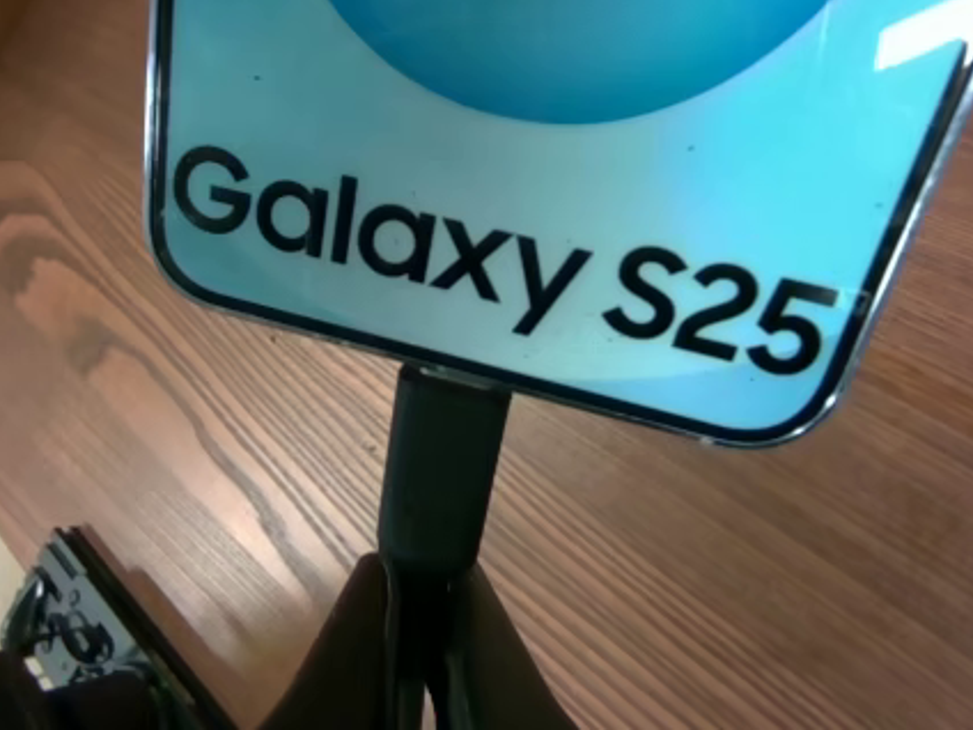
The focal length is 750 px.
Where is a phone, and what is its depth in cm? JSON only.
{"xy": [554, 131], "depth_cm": 6.6}
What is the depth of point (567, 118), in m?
0.065
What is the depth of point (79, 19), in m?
0.656
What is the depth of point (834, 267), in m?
0.064
